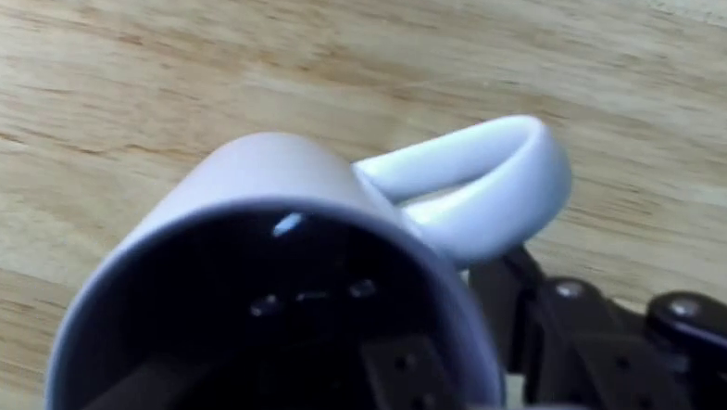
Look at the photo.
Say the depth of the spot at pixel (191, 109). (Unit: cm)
23.6 cm

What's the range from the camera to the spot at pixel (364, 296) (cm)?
12.4 cm

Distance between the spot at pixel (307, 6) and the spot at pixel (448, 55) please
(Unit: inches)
2.0 in

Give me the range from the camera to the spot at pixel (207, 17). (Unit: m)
0.227 m

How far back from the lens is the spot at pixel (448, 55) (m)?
0.235 m

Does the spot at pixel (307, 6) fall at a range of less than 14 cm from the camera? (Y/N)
N

